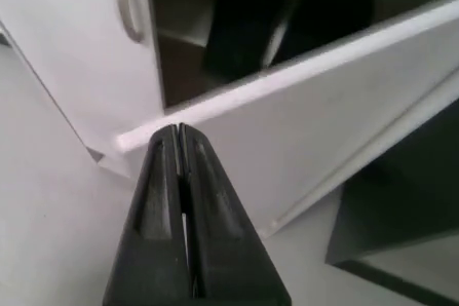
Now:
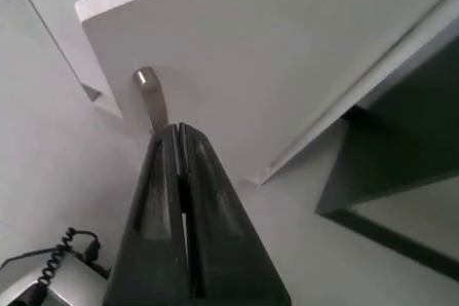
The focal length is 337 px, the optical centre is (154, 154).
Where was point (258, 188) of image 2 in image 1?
[265, 241]
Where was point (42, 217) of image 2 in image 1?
[50, 282]
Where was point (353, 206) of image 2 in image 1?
[364, 258]
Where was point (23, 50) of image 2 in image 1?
[27, 115]
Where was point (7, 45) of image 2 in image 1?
[12, 111]
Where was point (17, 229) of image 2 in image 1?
[25, 296]
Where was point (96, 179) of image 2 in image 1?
[103, 239]
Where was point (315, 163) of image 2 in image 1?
[320, 213]
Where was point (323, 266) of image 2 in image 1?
out of view
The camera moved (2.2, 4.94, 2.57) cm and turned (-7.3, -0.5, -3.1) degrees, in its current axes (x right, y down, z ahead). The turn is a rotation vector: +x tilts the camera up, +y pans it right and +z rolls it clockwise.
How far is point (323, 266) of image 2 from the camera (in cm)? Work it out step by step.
Match in image 1: out of view, so can't triangulate
Depth by eye ≈ 95.9 cm
